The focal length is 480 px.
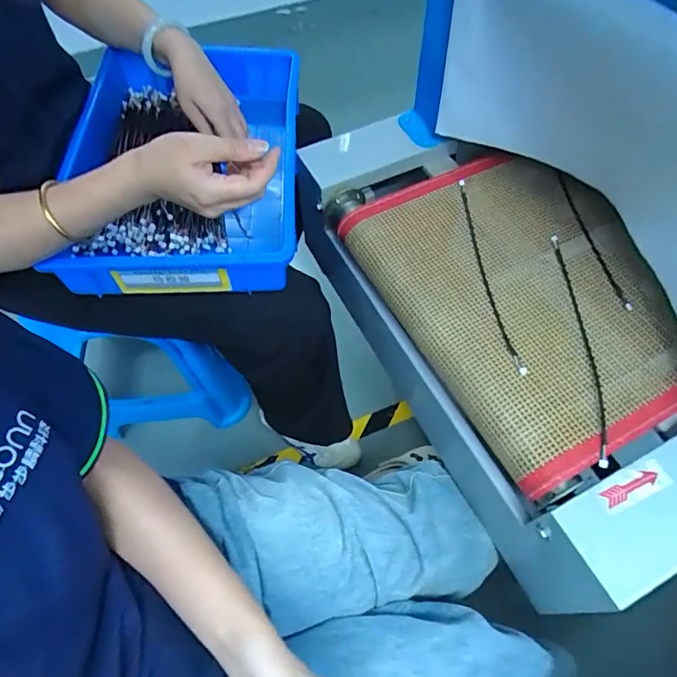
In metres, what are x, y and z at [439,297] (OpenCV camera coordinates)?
(0.117, -0.047, 0.560)

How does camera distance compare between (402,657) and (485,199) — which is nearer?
(402,657)

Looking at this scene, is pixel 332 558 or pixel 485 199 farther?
pixel 485 199

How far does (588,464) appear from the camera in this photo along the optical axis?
45.2cm

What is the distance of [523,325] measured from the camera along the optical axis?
536 millimetres

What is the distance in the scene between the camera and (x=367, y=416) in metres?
1.118

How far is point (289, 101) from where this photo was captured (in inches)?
30.81

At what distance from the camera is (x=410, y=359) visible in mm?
593

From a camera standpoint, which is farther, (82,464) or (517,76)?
(517,76)

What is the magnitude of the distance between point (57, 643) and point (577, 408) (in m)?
0.459

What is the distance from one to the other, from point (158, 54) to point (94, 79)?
15.3 centimetres

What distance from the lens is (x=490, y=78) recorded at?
786mm

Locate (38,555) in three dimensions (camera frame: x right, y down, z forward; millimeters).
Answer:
(-174, 126, 280)

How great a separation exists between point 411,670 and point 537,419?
27.0 centimetres

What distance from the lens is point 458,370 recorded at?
1.749ft

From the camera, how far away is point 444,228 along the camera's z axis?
0.612 m

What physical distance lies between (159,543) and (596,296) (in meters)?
0.513

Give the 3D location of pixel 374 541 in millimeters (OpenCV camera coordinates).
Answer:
(39, 219, 521)

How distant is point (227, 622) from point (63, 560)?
0.366 feet

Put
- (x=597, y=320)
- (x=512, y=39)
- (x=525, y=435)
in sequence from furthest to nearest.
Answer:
(x=512, y=39) > (x=597, y=320) > (x=525, y=435)

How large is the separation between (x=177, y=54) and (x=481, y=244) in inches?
18.85

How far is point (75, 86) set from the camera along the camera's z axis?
0.672 metres

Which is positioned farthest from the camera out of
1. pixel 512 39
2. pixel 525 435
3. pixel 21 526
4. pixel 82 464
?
pixel 512 39
